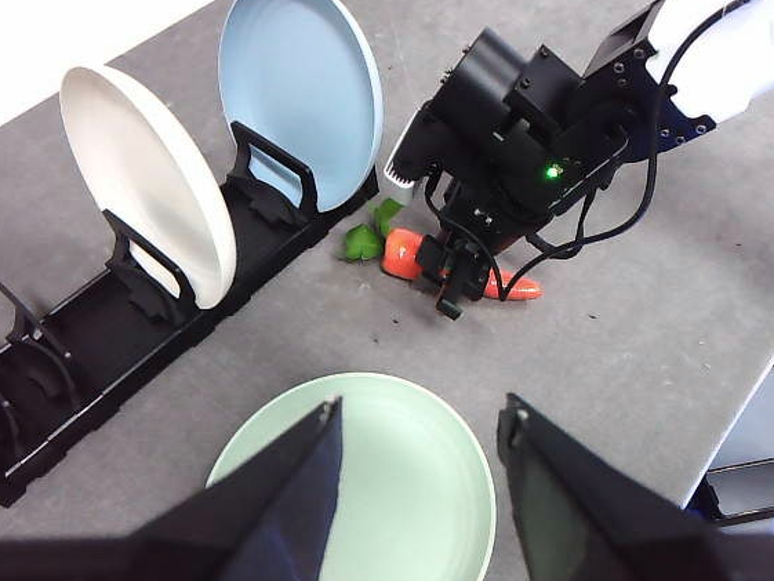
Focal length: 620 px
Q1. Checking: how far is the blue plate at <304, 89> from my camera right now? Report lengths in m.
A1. 0.558

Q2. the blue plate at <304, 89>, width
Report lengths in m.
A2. 0.182

